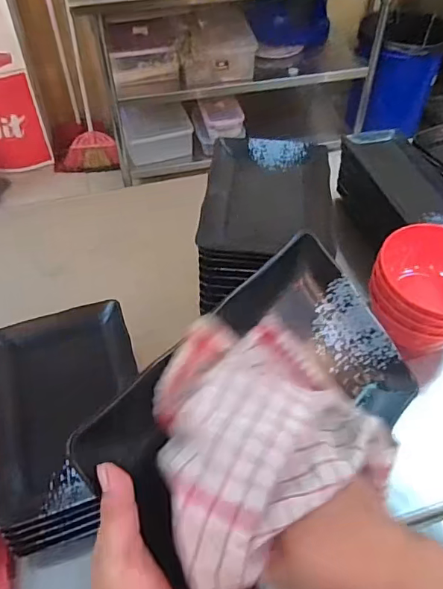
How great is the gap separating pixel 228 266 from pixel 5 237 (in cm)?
38.9

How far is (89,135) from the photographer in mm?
2114

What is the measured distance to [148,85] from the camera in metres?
1.809

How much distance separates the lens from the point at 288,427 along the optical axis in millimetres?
308

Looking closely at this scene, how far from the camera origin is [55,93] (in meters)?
2.324

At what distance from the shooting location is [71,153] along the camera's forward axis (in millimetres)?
2160

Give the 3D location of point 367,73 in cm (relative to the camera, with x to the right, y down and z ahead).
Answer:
(57.4, -87.5, 191.0)

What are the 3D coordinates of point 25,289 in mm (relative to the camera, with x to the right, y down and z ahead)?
(-313, -10, 787)

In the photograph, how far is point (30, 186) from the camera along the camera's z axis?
217.2cm

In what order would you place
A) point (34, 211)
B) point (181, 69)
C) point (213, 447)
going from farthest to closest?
point (181, 69), point (34, 211), point (213, 447)

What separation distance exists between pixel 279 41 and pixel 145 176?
0.776 m

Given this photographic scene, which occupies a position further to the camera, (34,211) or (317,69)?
(317,69)

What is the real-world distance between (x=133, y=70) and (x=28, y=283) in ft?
4.069

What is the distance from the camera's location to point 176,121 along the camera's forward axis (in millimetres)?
1970

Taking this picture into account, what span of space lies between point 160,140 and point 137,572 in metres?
1.889

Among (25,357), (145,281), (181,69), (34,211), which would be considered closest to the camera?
(25,357)

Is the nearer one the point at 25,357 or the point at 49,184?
the point at 25,357

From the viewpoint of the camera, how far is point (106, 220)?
85.7cm

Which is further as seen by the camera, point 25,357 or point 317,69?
point 317,69

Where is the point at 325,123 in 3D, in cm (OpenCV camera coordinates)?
(52.2, -86.5, 244.6)

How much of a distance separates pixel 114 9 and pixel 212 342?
5.139ft

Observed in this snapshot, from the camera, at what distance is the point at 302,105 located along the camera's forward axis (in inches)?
104.82

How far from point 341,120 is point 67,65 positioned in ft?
4.182
